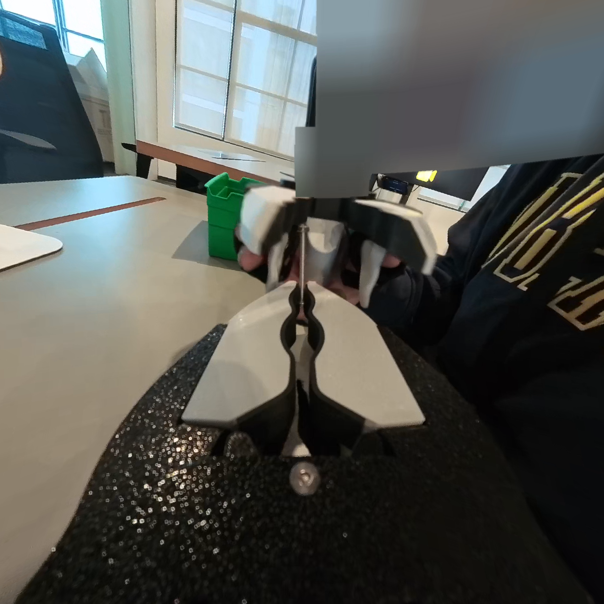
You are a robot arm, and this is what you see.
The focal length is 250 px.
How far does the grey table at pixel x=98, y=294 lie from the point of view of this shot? about 0.254 m
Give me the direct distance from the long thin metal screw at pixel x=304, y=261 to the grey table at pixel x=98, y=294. about 0.235 m
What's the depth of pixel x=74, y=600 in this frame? about 0.036 m
